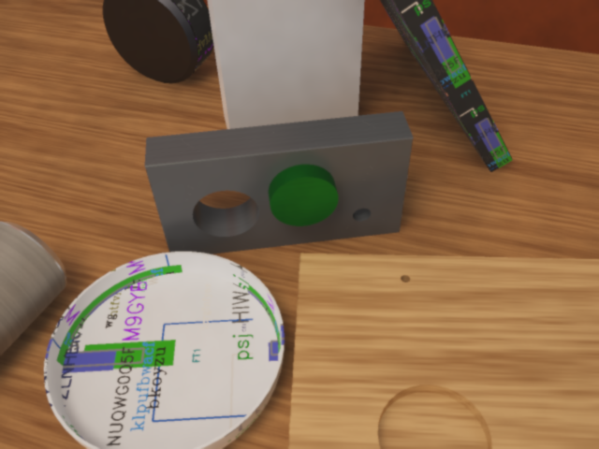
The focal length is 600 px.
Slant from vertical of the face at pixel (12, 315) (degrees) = 10
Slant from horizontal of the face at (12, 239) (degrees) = 17
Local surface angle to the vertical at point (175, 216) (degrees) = 0
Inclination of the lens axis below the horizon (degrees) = 47
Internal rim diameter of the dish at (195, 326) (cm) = 12
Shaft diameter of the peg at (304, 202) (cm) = 4
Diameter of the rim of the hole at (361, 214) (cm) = 1
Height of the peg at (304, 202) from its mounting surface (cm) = 1
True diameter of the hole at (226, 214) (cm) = 4
